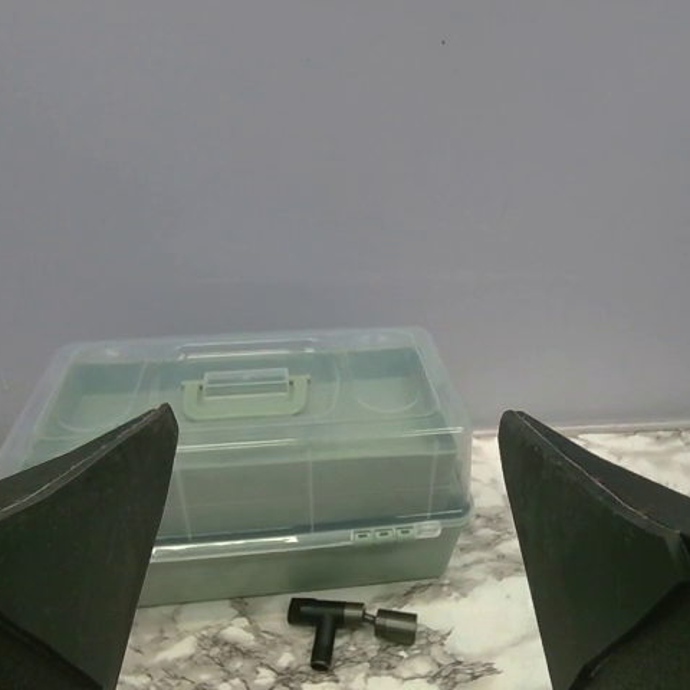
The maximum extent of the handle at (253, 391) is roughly 11.5 centimetres.
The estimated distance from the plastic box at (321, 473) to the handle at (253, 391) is 10.4 centimetres.
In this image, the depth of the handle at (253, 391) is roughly 53.1 centimetres.
